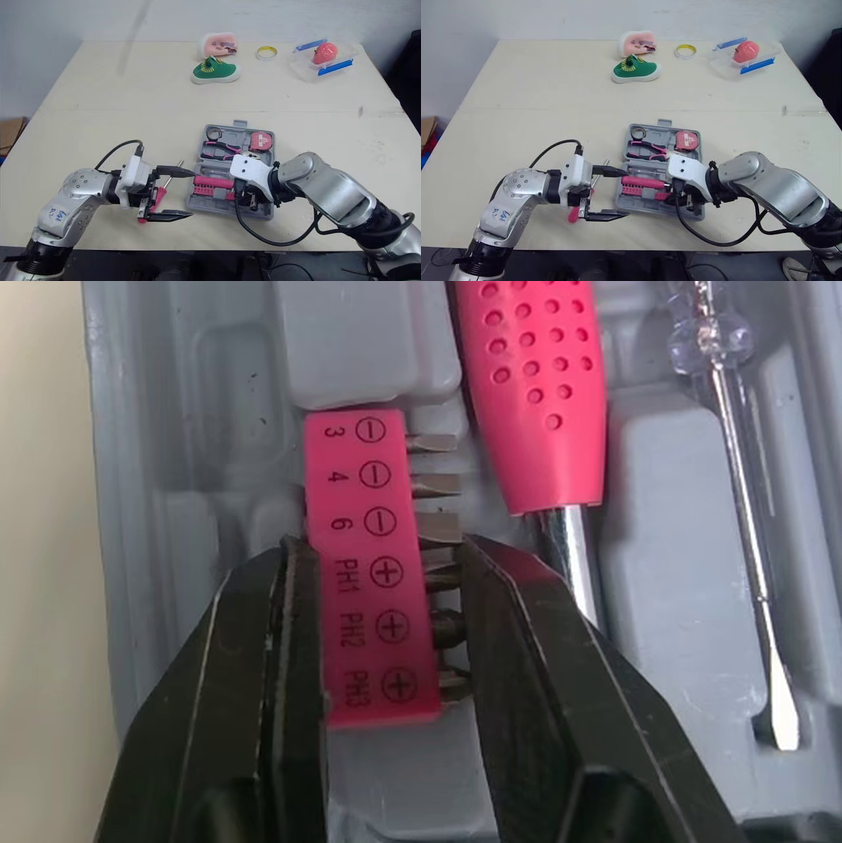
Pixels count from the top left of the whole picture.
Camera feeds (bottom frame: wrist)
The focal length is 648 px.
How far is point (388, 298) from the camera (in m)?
0.099
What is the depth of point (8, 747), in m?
0.126
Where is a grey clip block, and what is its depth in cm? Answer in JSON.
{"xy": [346, 319], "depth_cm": 10.0}
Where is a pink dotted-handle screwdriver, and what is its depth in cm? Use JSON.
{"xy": [521, 311], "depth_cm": 10.0}
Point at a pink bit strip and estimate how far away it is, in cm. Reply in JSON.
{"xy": [368, 540], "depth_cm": 9.5}
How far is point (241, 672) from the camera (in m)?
0.065
